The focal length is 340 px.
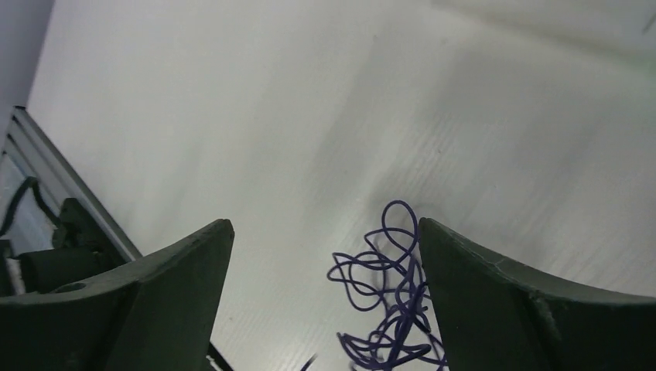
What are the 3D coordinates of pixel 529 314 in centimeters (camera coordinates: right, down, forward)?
(4.2, 2.6, 6.8)

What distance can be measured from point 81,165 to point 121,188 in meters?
0.085

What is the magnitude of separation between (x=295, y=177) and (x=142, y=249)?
0.194m

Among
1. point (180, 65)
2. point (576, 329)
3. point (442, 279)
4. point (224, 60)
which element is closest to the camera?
point (576, 329)

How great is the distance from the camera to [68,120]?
15.80 inches

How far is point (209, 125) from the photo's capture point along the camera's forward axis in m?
0.283

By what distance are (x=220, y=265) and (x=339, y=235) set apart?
10.2 cm

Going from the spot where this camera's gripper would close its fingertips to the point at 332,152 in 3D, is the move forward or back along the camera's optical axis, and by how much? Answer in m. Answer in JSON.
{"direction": "forward", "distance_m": 0.075}

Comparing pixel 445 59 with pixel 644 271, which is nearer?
pixel 644 271

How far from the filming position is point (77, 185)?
1.263 ft

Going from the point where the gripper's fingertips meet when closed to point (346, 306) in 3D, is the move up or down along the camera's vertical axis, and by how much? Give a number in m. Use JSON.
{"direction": "down", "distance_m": 0.061}

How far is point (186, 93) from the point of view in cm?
29.7

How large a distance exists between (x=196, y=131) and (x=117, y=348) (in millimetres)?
246

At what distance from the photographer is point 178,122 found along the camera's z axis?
11.91 inches

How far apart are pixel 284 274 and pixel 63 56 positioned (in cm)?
40.6

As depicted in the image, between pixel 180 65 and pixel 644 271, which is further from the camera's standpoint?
pixel 180 65

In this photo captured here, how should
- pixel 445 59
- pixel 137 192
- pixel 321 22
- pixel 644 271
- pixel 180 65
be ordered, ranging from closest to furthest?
1. pixel 644 271
2. pixel 445 59
3. pixel 321 22
4. pixel 180 65
5. pixel 137 192

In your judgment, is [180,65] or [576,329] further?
[180,65]

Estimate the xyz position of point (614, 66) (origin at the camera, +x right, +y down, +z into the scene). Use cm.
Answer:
(13.3, -5.5, 15.3)

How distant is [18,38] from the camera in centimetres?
44.7

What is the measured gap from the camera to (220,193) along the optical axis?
0.276m

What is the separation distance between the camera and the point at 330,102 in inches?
8.88

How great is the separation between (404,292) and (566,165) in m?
0.109

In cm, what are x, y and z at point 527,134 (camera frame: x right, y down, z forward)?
(10.2, -2.7, 16.9)

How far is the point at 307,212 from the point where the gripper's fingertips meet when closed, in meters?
0.085

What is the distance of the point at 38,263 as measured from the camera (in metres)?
0.292

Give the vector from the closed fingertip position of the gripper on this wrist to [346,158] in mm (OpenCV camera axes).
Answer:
(15, -35, 70)
